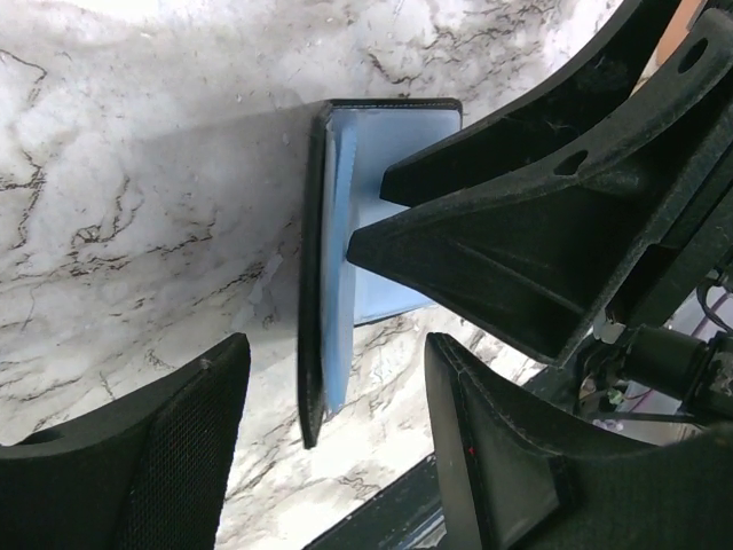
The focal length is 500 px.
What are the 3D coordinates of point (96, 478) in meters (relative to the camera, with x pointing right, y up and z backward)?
(-0.033, -0.025, -0.060)

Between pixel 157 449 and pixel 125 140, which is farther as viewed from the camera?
pixel 125 140

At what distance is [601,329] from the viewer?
15.8 cm

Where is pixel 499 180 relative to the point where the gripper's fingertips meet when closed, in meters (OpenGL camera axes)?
(0.049, 0.049, -0.001)

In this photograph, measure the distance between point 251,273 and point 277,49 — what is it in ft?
0.27

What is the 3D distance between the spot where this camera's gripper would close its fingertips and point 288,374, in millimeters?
85

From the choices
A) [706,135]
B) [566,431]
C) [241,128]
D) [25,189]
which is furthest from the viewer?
[241,128]

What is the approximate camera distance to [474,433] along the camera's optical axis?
0.291 feet

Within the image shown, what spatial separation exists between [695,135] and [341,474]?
0.23 meters

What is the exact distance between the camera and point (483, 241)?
15.7cm

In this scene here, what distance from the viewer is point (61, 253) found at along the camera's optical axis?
0.492 feet

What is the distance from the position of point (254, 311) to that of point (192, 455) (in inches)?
4.42

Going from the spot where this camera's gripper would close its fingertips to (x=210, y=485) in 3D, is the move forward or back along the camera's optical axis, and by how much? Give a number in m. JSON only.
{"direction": "back", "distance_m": 0.044}

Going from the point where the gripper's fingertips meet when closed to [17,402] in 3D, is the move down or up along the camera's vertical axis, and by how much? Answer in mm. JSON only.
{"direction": "down", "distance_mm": 20}

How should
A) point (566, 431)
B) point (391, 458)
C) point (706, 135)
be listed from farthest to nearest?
point (391, 458) > point (706, 135) > point (566, 431)

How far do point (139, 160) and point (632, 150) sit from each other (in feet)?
0.46

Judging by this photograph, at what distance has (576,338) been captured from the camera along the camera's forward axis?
0.15 m

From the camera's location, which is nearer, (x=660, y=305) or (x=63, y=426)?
(x=63, y=426)

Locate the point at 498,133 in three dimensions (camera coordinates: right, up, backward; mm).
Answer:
(50, 54, -189)

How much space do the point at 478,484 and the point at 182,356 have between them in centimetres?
13.6

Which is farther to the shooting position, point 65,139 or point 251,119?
point 251,119

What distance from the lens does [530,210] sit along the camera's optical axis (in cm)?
14.5

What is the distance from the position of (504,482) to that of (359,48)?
176mm

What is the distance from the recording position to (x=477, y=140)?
0.19 metres

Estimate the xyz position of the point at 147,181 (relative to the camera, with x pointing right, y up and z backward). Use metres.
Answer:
(-0.071, 0.030, -0.160)

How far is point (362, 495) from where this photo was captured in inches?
11.54

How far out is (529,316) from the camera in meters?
0.17
